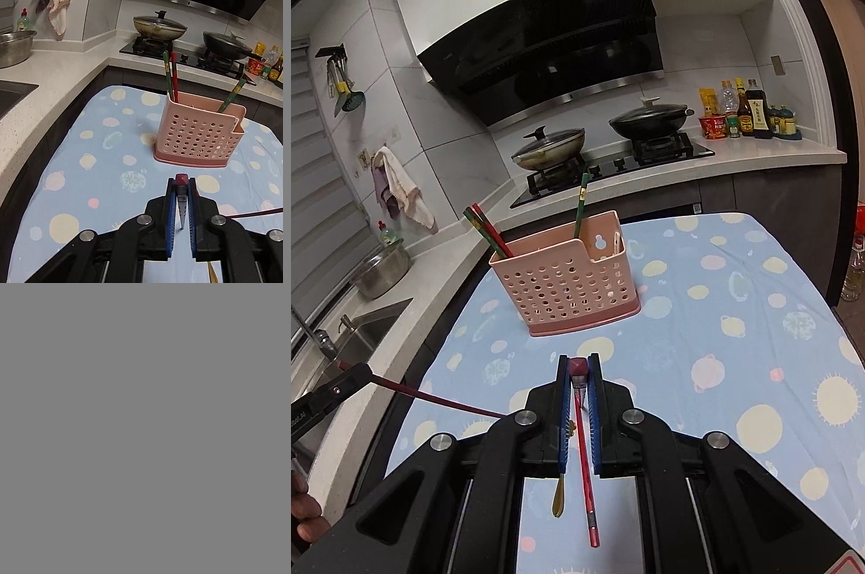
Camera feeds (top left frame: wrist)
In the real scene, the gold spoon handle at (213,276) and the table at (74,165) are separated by 0.32 m, point to point.
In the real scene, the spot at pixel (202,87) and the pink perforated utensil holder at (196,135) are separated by 0.54 m, point to point.
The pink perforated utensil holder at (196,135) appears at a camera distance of 0.36 m.
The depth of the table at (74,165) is 0.36 m.
